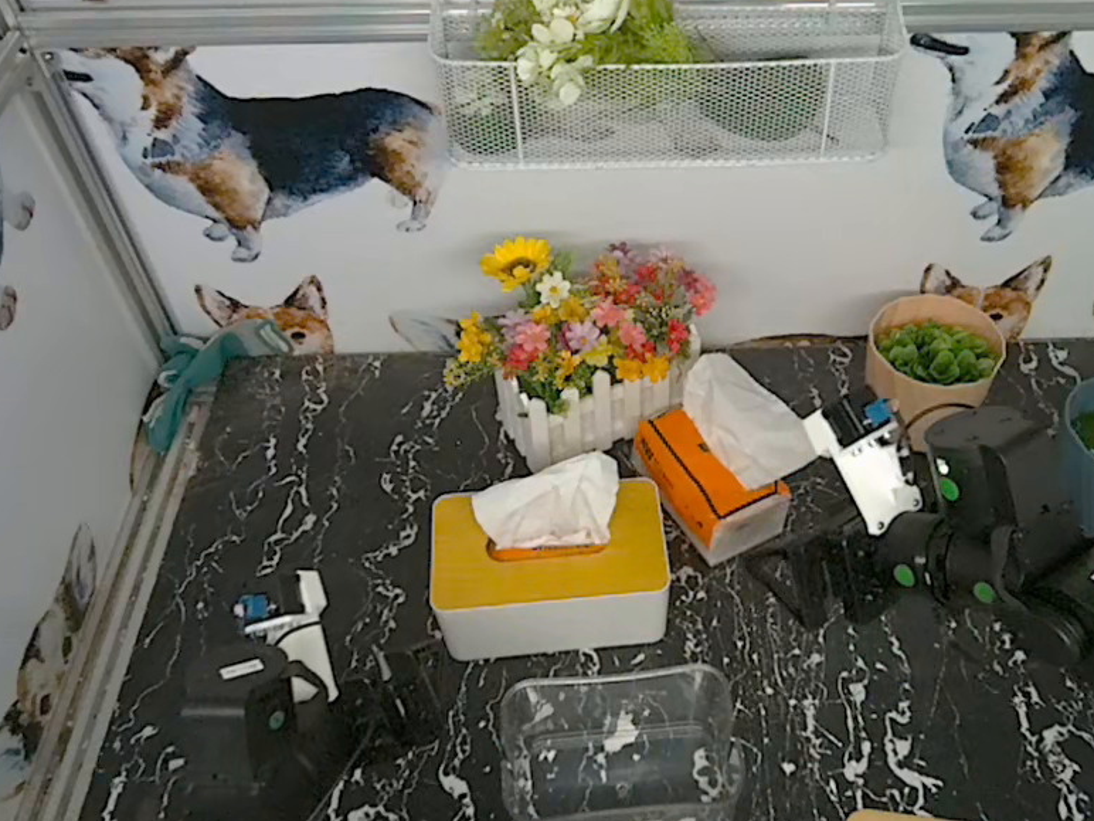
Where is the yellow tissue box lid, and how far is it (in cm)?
(636, 555), 96.1 cm
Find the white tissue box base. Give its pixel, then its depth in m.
(549, 626), 0.964 m
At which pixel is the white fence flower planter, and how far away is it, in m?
(578, 355), 1.035 m
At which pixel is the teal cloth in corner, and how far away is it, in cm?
(189, 359), 120.9 cm
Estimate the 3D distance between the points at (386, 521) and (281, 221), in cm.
34.2
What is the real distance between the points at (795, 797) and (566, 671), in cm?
23.4
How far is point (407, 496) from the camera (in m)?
1.11
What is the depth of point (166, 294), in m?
1.20
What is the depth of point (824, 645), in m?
1.00
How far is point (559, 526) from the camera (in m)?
0.96
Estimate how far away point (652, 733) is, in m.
0.94
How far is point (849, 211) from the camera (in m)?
1.14
